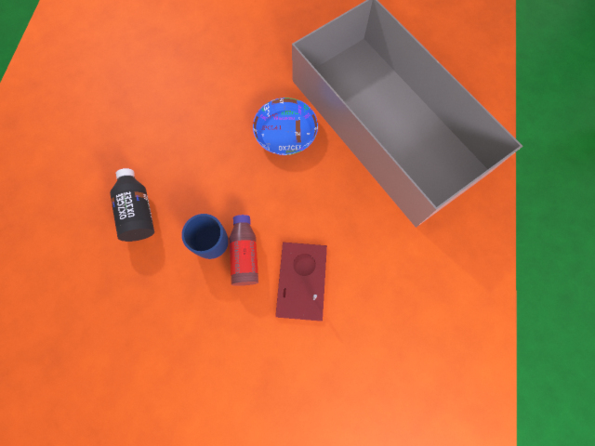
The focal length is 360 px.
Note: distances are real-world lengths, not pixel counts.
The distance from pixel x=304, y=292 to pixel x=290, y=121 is 33.4 cm.
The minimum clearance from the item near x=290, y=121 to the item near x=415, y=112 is 1.9 cm.
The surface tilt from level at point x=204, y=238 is 0°.
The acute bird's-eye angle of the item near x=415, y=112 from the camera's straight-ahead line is 35°.
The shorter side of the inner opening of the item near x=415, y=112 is 18.2 cm.
